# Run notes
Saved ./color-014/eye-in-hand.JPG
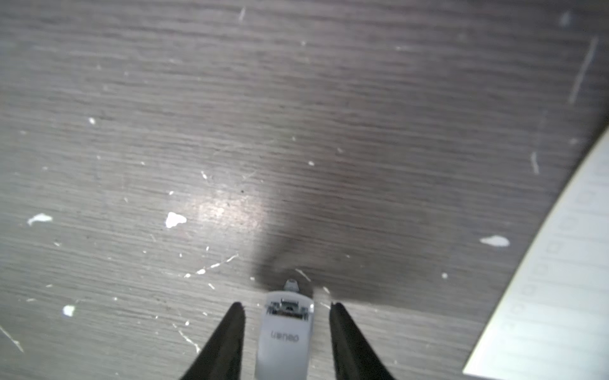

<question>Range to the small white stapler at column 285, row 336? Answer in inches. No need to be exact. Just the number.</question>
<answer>3</answer>
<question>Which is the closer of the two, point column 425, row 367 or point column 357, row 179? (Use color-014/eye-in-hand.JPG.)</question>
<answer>point column 357, row 179</answer>
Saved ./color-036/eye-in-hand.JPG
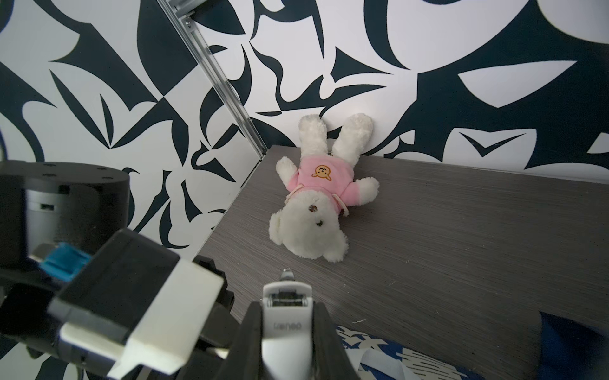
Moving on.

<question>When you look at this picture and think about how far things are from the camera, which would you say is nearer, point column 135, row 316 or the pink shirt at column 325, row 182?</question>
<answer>point column 135, row 316</answer>
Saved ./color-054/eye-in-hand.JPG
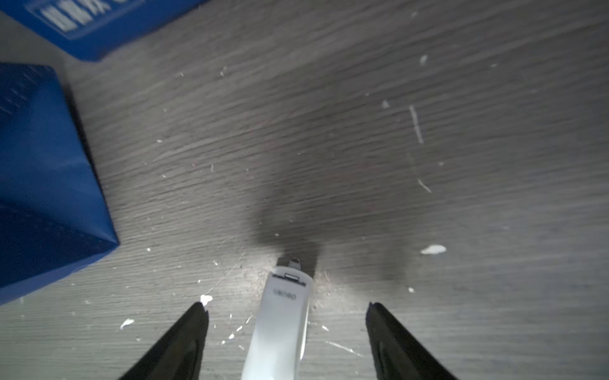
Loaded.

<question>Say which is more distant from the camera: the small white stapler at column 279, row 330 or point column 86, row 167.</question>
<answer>point column 86, row 167</answer>
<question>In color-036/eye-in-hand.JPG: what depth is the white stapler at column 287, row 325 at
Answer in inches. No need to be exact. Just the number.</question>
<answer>3</answer>
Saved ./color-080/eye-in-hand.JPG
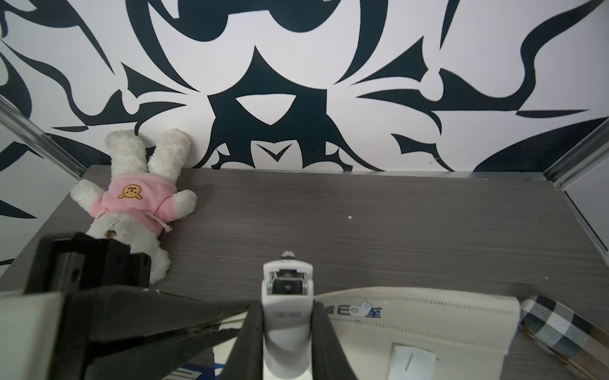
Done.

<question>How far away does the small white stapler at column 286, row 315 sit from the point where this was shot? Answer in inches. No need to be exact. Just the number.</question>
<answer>3</answer>
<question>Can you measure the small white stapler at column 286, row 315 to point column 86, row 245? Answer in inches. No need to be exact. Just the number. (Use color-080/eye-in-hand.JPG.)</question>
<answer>5</answer>
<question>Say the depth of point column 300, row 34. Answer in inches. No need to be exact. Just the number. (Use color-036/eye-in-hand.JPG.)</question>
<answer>16</answer>
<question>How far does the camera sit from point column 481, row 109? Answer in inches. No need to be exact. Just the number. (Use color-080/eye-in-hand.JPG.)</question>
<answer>14</answer>
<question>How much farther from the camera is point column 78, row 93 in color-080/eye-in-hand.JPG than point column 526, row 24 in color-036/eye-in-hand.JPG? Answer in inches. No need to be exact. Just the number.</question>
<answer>7</answer>
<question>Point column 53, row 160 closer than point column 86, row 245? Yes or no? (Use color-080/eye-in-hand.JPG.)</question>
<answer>no</answer>
